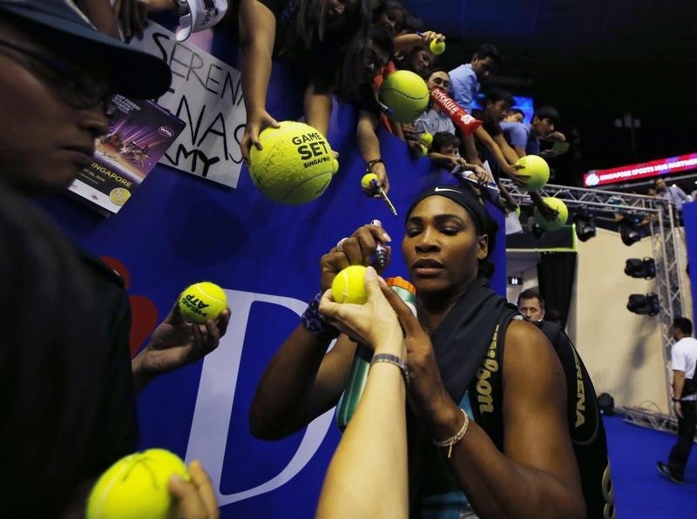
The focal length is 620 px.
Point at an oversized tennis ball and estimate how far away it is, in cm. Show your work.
Pixel: (292, 163)
Opposite edges: (249, 164), (338, 163)
Size in pixels = √((338 − 249)² + (164 − 163)²) = 89 px
Actual size ≈ 22.2 cm
Distance from the camera = focal length × actual size ÷ size in pixels = 620 × 22.2 ÷ 89 = 154.7 cm
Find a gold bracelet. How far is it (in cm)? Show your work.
Pixel: (454, 437)
Opposite edges: (446, 446), (469, 417)
Size in pixels = √((469 − 446)² + (446 − 417)²) = 37 px
Actual size ≈ 6.5 cm
Distance from the camera = focal length × actual size ÷ size in pixels = 620 × 6.5 ÷ 37 = 108.9 cm
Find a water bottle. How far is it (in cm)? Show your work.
Pixel: (366, 358)
Opposite edges: (336, 424), (406, 281)
Size in pixels = √((406 − 336)² + (424 − 281)²) = 159 px
Actual size ≈ 29.6 cm
Distance from the camera = focal length × actual size ÷ size in pixels = 620 × 29.6 ÷ 159 = 115.4 cm
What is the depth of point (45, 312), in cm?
60.7
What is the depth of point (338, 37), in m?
1.922
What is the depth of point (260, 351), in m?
1.983
